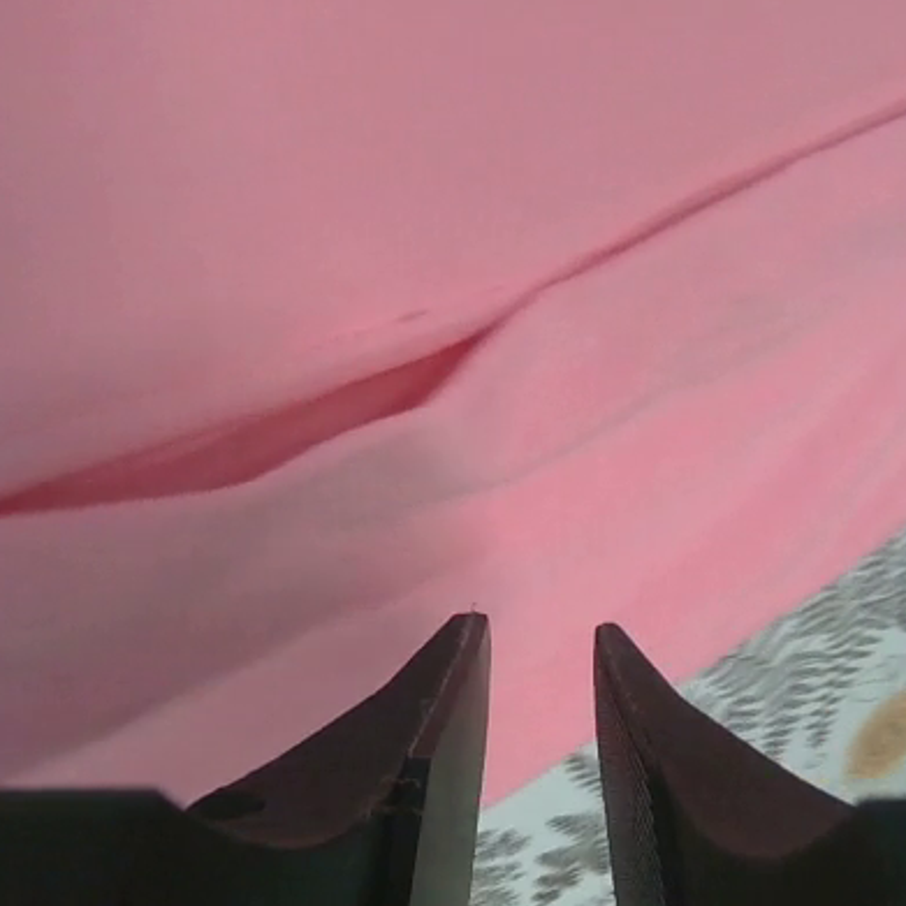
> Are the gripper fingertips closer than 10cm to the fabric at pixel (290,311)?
Yes.
